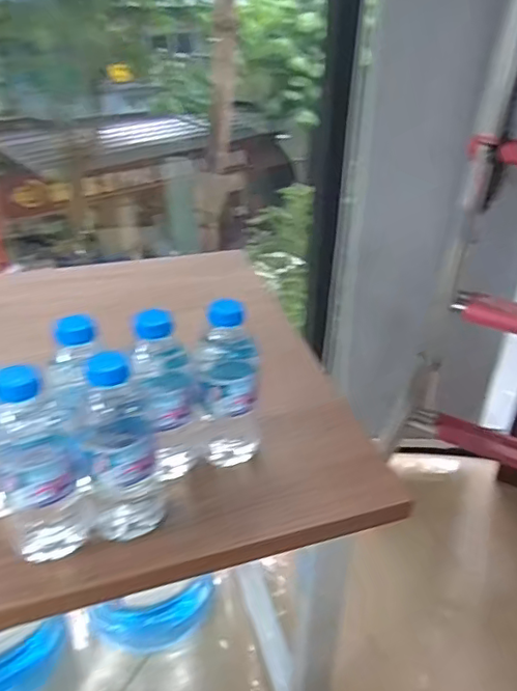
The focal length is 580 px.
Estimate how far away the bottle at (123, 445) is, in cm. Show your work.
Endpoints: (102, 351), (135, 539)
Physical size ~ 15.6 cm
Apparent size = sqrt((135 - 102)**2 + (539 - 351)**2) = 191 px
Depth = focal length * physical size / apparent size = 580 * 15.6 / 191 = 47.4 cm
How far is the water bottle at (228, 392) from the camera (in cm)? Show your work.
Endpoints: (223, 298), (236, 465)
Physical size ~ 16.1 cm
Apparent size = sqrt((236 - 223)**2 + (465 - 298)**2) = 168 px
Depth = focal length * physical size / apparent size = 580 * 16.1 / 168 = 55.6 cm
